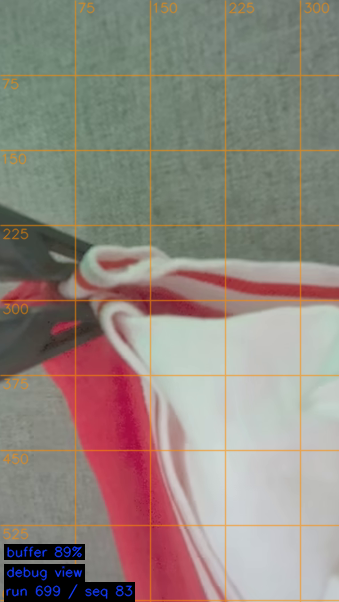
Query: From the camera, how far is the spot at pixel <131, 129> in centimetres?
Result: about 11 cm
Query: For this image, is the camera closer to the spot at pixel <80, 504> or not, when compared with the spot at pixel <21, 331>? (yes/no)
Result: no
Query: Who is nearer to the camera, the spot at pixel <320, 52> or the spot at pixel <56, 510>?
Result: the spot at pixel <320, 52>
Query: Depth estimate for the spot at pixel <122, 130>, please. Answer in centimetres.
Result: about 11 cm
